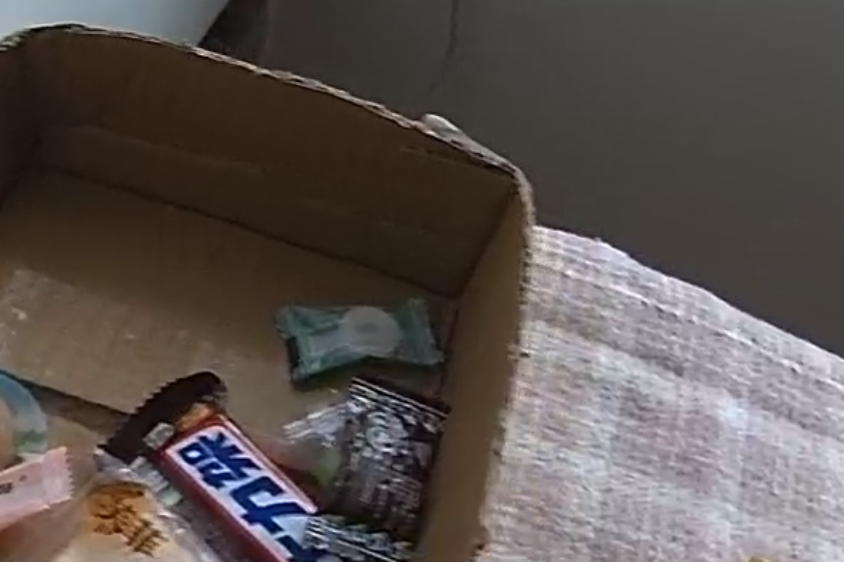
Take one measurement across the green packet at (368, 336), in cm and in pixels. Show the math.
Actual size ~ 4.7 cm
Edge pixels: (285, 347), (435, 328)
Size in pixels = sqrt((435 - 285)**2 + (347 - 328)**2) = 151 px
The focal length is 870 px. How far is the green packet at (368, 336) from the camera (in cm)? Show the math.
Distance = focal length * actual size / size in pixels = 870 * 4.7 / 151 = 27.1 cm
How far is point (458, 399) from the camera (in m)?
0.236
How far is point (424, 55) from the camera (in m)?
0.717
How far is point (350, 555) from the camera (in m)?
0.211
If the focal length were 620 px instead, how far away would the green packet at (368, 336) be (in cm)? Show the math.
Distance = focal length * actual size / size in pixels = 620 * 4.7 / 151 = 19.3 cm
